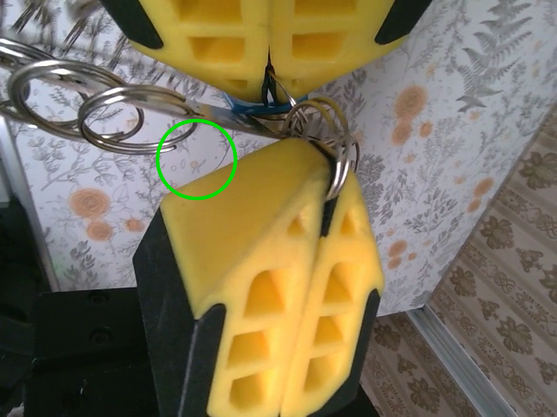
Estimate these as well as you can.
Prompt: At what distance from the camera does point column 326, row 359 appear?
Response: 3.5 inches.

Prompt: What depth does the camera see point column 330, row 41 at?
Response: 2.9 inches.

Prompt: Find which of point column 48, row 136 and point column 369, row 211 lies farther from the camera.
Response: Point column 369, row 211.

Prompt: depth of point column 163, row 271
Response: 2.9 inches.

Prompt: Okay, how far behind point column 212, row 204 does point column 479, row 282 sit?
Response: 24.8 inches.

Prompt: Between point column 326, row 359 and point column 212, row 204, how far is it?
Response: 2.0 inches.

